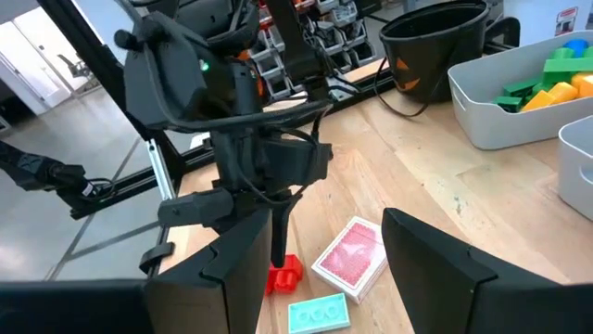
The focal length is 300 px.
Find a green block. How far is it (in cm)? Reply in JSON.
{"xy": [573, 65], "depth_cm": 38.9}
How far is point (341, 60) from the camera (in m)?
2.255
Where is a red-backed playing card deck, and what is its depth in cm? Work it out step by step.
Pixel: (350, 263)
Opposite edges: (334, 286), (377, 225)
Size in pixels = √((377 − 334)² + (286 − 225)²) = 75 px
True size ≈ 9.1 cm
Distance from the camera = focal length × true size / size in pixels = 300 × 9.1 / 75 = 36.4 cm
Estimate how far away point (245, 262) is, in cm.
7.1
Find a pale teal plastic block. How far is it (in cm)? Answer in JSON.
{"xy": [318, 314], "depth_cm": 31.3}
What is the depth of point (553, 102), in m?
0.387
